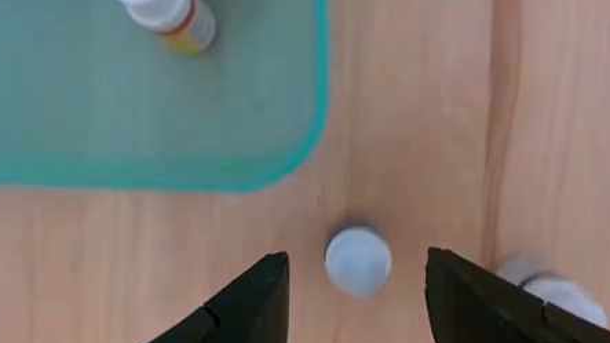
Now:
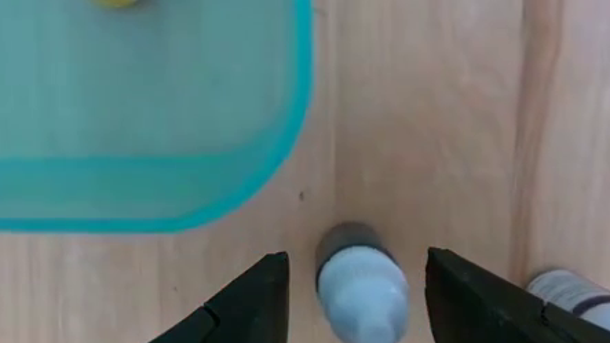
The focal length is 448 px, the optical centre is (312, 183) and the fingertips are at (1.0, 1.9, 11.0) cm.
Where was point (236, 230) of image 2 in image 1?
[269, 215]
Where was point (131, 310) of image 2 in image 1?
[185, 279]
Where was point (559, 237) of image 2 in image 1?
[521, 232]
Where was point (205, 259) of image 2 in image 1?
[244, 238]
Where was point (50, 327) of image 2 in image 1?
[123, 291]
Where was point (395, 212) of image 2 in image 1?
[391, 206]
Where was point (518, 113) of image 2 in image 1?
[487, 136]
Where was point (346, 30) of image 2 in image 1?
[357, 74]
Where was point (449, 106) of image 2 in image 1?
[434, 129]
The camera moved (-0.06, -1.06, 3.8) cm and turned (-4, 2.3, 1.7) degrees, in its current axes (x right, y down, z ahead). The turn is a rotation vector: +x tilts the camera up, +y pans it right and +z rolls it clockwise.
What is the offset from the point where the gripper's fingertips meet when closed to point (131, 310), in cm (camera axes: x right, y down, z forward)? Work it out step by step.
In image 1: (185, 279)
Lens distortion: small
Corrected for the turn = (185, 279) rotated by (4, -2.3, -1.7) degrees = (170, 252)
Disparity in y = 252 - 310 = -58 px
Pixels from centre = 252 - 183 = 69 px
Depth = (focal length * move down - pixels from centre * move ahead) / disparity = (448 * (-1.06) - 69 * 3.8) / (-58) = (-474.88 - 262.2) / (-58) = -737.08 / (-58) = 12.7 cm
Right of the camera = (x - centre x) * depth / focal length = (131 - 312) * 12.7 / 448 = -5.1 cm
Down from the camera = (y - centre y) * depth / focal length = (310 - 183) * 12.7 / 448 = 3.6 cm
From the fingertips = (right, down, depth) - fingertips = (-5.1, 3.6, 12.7) - (1.0, 1.9, 11.0) = (-6.1, 1.7, 1.7) cm
Would the fingertips close on that exact spot? no
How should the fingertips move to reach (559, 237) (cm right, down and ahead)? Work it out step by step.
In image 1: (521, 232)
Lens distortion: small
Corrected for the turn = (521, 232) rotated by (4, -2.3, -1.7) degrees = (499, 194)
Disparity in x = 499 - 559 = -60 px
Pixels from centre = 499 - 312 = 187 px
Depth = (focal length * move right - pixels from centre * move ahead) / disparity = (448 * (-0.06) - 187 * 3.8) / (-60) = (-26.88 - 710.6) / (-60) = -737.48 / (-60) = 12.3 cm
Right of the camera = (x - centre x) * depth / focal length = (559 - 312) * 12.3 / 448 = 6.8 cm
Down from the camera = (y - centre y) * depth / focal length = (237 - 183) * 12.3 / 448 = 1.5 cm
From the fingertips = (right, down, depth) - fingertips = (6.8, 1.5, 12.3) - (1.0, 1.9, 11.0) = (5.8, -0.4, 1.3) cm
Would the fingertips close on that exact spot? no
